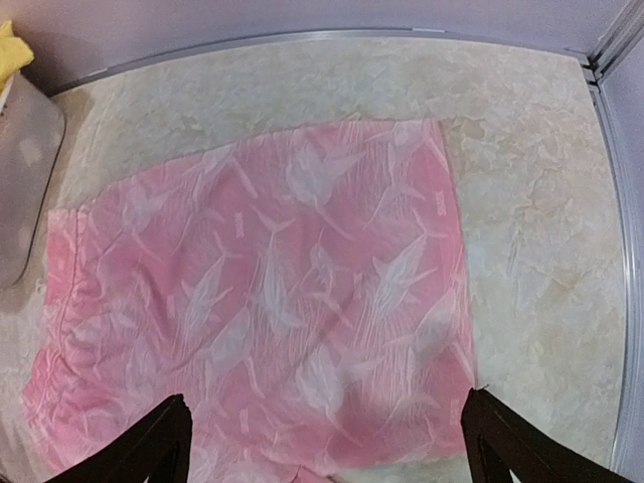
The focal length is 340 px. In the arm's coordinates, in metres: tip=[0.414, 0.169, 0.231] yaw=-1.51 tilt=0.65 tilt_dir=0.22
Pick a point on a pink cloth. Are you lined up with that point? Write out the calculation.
Pink cloth: pixel (272, 277)
Going straight down, the gripper lands at: (355, 345)
Offset right in the picture ~ -0.079 m
Offset up in the picture ~ 0.067 m
Picture right, in the arm's axes = (cos(yaw), sin(yaw)) = (cos(-1.51), sin(-1.51)) = (0.061, -0.998)
Picture up, in the arm's axes = (-sin(yaw), cos(yaw)) = (0.998, 0.061)
Move = offset right * picture right + offset up * picture up = -0.079 * (0.061, -0.998) + 0.067 * (0.998, 0.061) = (0.062, 0.083) m
Goal = tip + move = (0.414, 0.169) + (0.062, 0.083) = (0.476, 0.252) m
Distance to move = sqrt(0.062**2 + 0.083**2) = 0.104 m
Lined up (within 0.02 m)? 0.104 >= 0.02, so no
